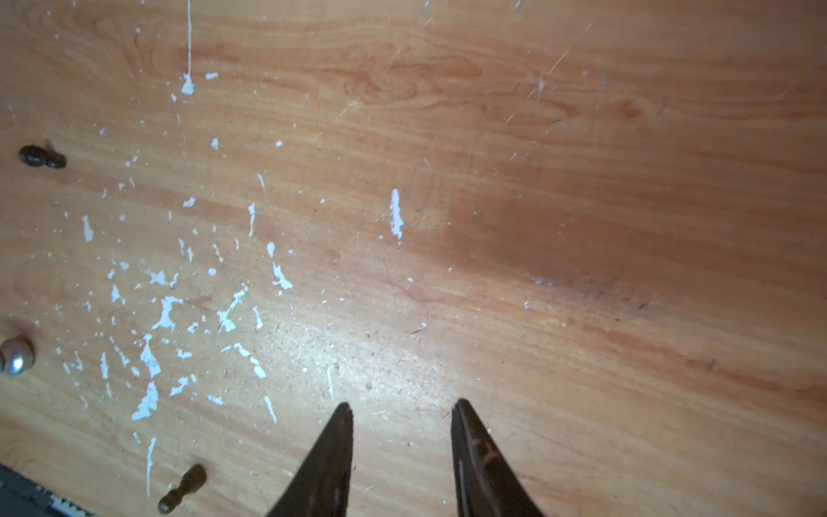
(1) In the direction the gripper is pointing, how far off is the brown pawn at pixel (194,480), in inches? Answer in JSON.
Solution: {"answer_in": 2.4}
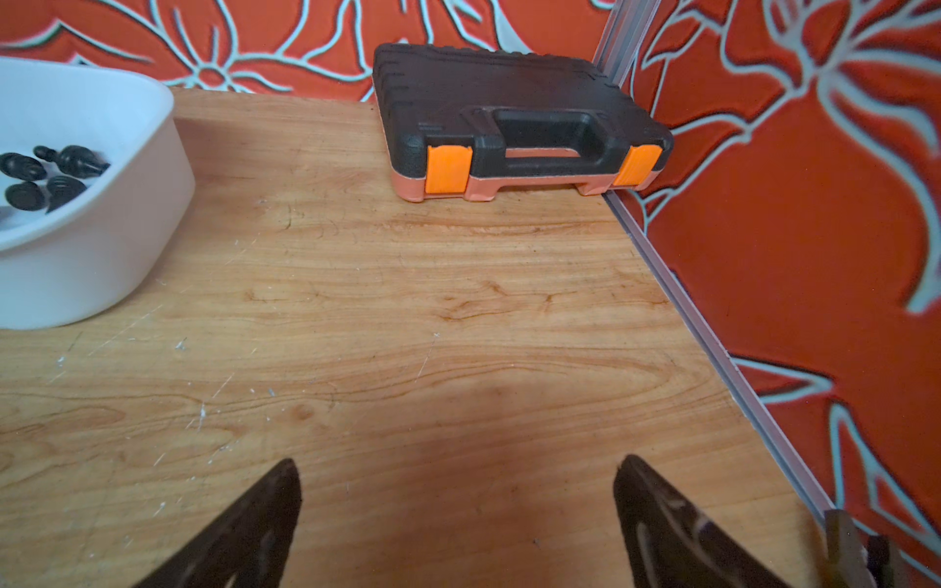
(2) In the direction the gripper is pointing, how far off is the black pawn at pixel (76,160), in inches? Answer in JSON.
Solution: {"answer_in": 7.2}
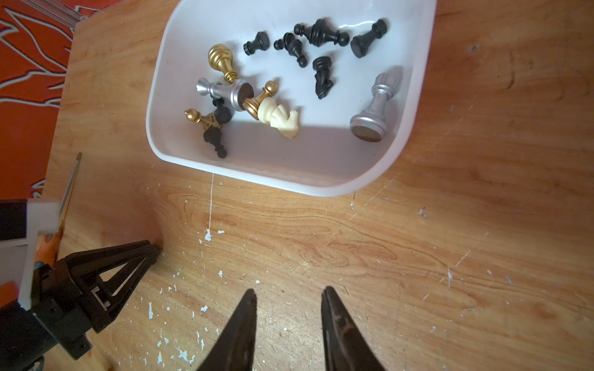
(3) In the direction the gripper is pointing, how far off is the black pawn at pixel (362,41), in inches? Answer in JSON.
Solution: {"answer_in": 5.7}
